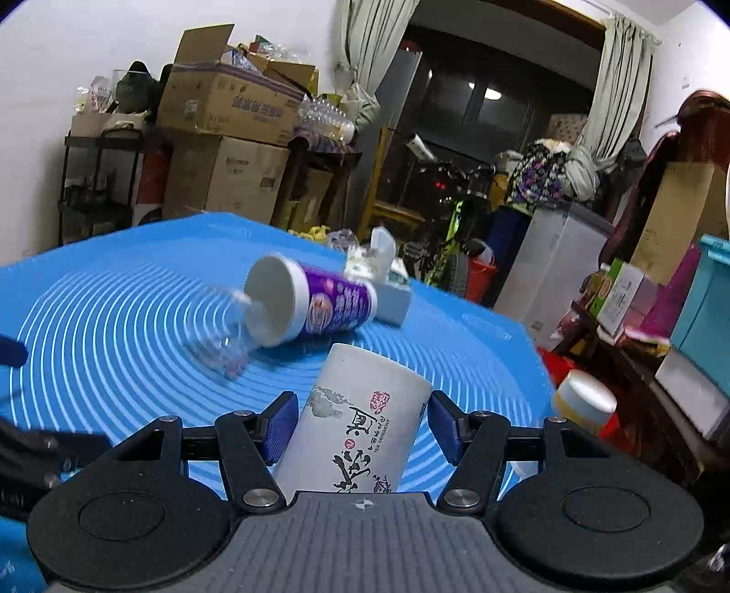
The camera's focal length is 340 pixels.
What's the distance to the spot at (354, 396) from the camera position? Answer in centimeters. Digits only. 11.7
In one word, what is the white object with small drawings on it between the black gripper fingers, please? Cup
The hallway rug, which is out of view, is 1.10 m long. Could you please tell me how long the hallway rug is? 1.10 m
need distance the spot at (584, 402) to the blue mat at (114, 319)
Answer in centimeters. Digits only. 38.7
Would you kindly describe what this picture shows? A black gripper is around a white cup with small drawings above a blue surface, with other items lying beyond it and cardboard boxes, curtains and household clutter in the background.
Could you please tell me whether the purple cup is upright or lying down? Lying on its side
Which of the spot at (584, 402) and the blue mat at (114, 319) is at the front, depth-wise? spot at (584, 402)
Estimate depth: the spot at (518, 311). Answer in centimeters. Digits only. 147.9
